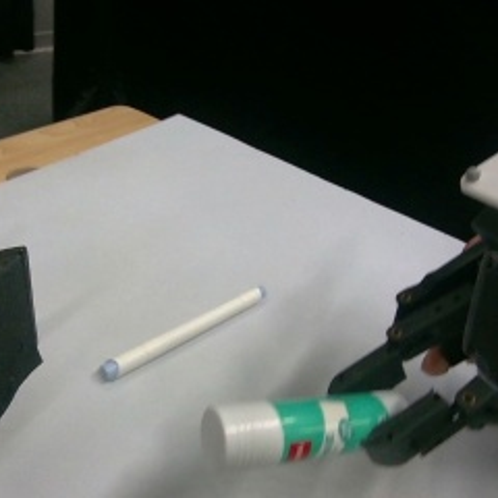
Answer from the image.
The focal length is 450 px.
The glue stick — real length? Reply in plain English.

Looks like 3.1 inches.

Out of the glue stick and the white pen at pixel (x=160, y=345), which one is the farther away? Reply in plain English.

The white pen is the farther one.

